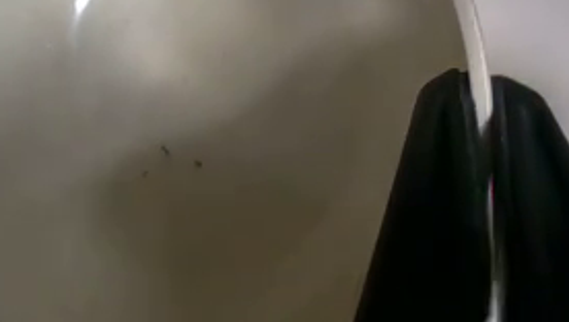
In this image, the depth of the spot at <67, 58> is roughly 8 inches.
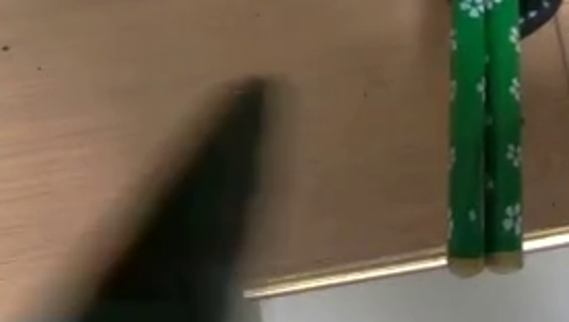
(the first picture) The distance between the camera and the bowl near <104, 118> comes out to 8 inches.
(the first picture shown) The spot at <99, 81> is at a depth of 8 inches.
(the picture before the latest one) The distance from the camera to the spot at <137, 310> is 7 inches.
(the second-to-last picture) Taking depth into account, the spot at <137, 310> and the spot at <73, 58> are 3 inches apart.
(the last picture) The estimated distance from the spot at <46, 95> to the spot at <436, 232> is 4 inches.
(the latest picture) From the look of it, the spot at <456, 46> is 5 inches from the camera.
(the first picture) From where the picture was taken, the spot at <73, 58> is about 8 inches away.
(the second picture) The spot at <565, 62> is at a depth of 5 inches.
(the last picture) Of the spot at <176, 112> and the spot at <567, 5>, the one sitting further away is the spot at <176, 112>.
